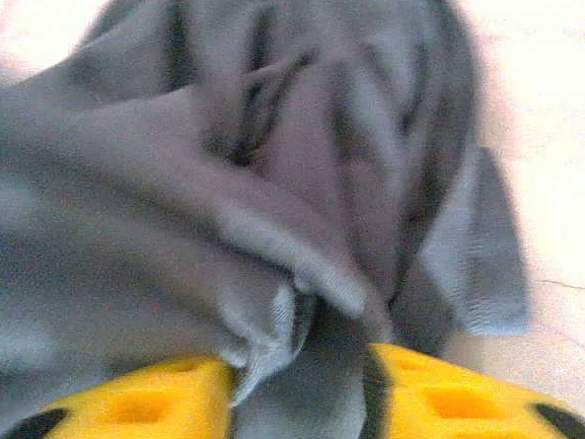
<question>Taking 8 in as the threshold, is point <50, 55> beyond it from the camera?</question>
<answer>Yes.</answer>
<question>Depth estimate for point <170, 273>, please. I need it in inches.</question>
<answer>3.5 in.</answer>
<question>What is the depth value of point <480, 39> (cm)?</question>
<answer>18.8 cm.</answer>
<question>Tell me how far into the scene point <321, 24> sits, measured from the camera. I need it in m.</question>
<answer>0.163 m.</answer>
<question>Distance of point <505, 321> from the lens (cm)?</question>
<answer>15.6 cm.</answer>
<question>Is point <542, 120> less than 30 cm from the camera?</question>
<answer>Yes.</answer>
